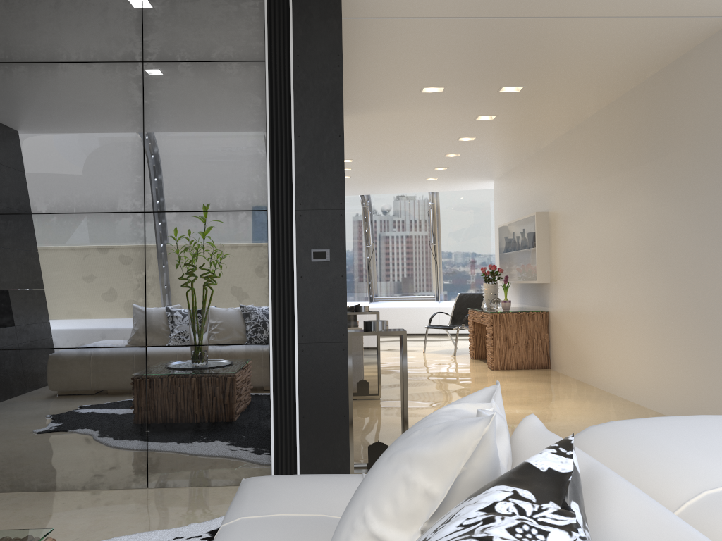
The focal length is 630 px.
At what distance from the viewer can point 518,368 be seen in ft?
26.5

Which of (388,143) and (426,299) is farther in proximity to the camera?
(426,299)

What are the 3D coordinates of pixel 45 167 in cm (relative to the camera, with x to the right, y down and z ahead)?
(-182, -60, 360)

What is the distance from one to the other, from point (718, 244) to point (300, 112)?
3117mm

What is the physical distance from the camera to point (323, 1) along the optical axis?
368 cm

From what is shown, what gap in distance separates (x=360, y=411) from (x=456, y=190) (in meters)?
8.82

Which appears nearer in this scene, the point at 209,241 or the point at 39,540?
the point at 39,540

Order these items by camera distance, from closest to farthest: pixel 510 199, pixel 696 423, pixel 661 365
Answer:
pixel 696 423, pixel 661 365, pixel 510 199

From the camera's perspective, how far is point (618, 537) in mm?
833

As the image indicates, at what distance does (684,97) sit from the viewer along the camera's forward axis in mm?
4877

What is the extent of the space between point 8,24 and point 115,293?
1.68 metres

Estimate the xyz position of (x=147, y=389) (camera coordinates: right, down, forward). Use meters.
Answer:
(-1.23, 0.69, 3.61)

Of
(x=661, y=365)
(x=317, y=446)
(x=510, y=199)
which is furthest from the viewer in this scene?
(x=510, y=199)

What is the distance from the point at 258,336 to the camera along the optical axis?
362cm

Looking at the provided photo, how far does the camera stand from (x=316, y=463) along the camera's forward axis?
3619mm

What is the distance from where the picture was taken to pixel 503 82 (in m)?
5.49

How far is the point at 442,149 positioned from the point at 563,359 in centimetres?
309

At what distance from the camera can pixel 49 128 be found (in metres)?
3.61

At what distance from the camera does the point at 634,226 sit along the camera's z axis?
226 inches

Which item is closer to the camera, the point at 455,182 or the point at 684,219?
the point at 684,219

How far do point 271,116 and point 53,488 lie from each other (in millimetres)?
2476

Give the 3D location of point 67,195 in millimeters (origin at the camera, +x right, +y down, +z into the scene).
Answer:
(-1692, -433, 3603)

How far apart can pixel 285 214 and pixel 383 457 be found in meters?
2.64
